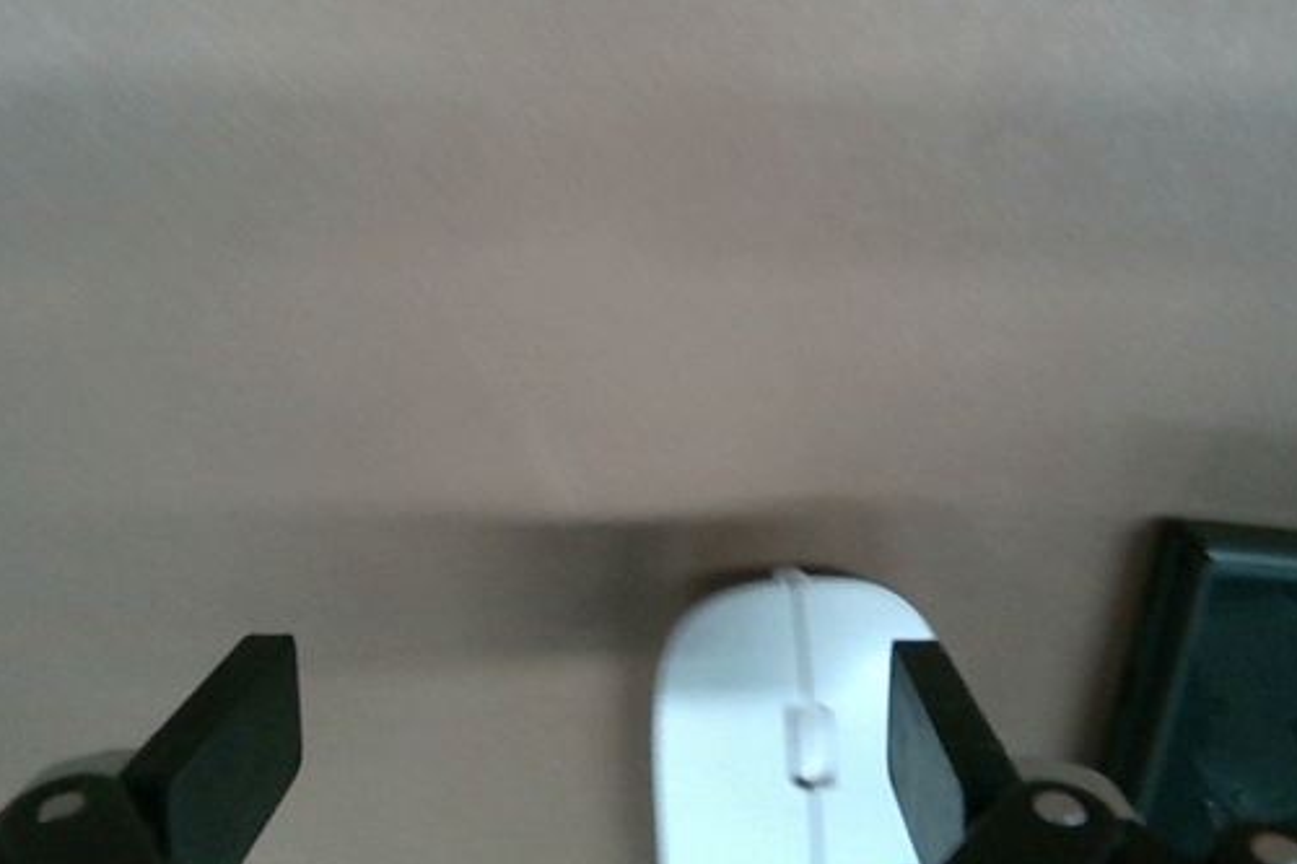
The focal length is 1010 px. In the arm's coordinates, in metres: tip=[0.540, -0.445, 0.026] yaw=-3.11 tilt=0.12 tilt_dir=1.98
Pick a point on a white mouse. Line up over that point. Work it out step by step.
White mouse: at (779, 821)
Going straight down, the gripper lands at: (596, 598)
Gap right in the image: about 0.032 m
Gap up in the image: about -0.035 m
Image right, in the arm's axes = (cos(yaw), sin(yaw)) = (cos(-3.11), sin(-3.11)) = (-1.000, -0.032)
Image up, in the arm's axes = (-sin(yaw), cos(yaw)) = (0.032, -1.000)
Move = gap right * image right + gap up * image up = 0.032 * (-1.000, -0.032) + (-0.035) * (0.032, -1.000) = (-0.033, 0.034) m
Goal = tip + move = (0.540, -0.445) + (-0.033, 0.034) = (0.507, -0.411) m
Distance to move = sqrt((-0.033)^2 + 0.034^2) = 0.047 m
Lined up already (within 0.02 m)? 0.047 >= 0.02, so no
